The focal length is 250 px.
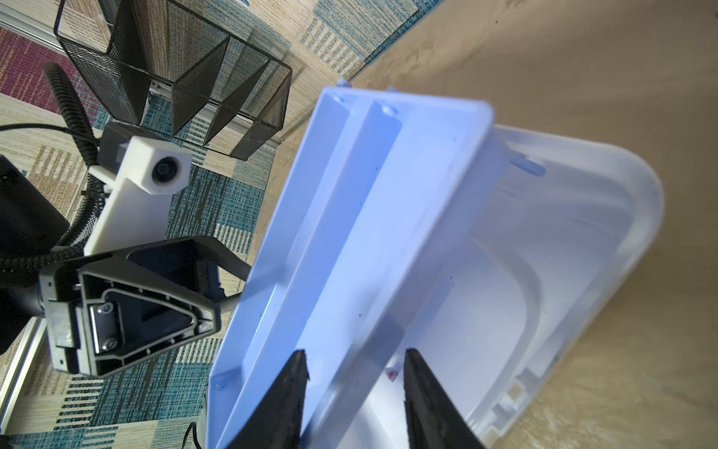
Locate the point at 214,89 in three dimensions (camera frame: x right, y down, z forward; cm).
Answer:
(-37.9, -33.3, 68.1)

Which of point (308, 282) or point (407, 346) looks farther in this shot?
point (407, 346)

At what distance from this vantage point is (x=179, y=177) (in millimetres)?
185

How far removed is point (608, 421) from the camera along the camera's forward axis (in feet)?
0.38

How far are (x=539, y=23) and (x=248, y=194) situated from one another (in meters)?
0.82

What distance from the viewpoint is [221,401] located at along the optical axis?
180 millimetres

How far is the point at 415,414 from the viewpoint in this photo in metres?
0.08

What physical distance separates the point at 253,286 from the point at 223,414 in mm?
82

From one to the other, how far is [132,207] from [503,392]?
0.27 metres

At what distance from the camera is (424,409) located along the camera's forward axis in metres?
0.07

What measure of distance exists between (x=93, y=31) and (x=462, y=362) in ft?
2.94

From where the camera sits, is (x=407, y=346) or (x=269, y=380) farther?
(x=407, y=346)

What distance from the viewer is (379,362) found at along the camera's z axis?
8.8cm

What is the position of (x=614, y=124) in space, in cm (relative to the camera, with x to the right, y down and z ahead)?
(14.5, -5.1, 14.1)

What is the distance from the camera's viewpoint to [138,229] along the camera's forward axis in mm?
188

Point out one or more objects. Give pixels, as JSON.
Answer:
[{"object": "black mesh rack", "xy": [175, 66]}]

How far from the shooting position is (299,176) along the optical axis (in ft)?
0.52
